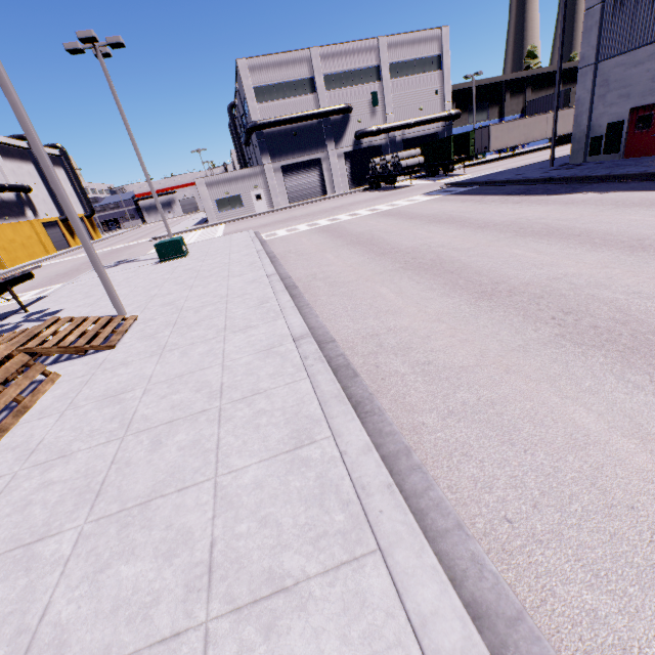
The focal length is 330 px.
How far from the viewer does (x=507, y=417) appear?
359cm

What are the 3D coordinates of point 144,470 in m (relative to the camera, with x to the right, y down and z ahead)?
(-2.01, 1.57, 3.60)

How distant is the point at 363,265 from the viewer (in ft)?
33.4

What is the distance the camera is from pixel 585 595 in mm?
2125

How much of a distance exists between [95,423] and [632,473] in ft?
20.3

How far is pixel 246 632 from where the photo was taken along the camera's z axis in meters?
2.09

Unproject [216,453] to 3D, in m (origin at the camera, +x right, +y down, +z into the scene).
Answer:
(-1.22, 1.39, 3.61)

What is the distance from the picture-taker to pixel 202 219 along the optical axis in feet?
169

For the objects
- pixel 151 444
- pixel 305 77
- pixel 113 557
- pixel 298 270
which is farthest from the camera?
pixel 305 77

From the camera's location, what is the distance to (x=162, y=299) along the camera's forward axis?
10367mm

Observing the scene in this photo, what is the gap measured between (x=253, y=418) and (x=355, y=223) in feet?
51.9

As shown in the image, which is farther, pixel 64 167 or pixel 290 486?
pixel 64 167

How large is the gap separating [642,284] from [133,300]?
1312 cm

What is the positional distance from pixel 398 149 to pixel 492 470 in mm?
46243

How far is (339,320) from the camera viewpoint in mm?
6797

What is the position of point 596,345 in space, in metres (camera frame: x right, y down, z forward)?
(3.60, 0.24, 4.39)

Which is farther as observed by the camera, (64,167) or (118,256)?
(64,167)

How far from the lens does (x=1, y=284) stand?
12.6 meters

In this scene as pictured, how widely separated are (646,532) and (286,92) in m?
44.6

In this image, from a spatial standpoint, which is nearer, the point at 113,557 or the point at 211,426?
the point at 113,557

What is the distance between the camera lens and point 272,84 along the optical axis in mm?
35969

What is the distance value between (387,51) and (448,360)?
46.2 metres

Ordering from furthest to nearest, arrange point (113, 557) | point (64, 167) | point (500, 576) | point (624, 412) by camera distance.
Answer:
point (64, 167) → point (624, 412) → point (113, 557) → point (500, 576)
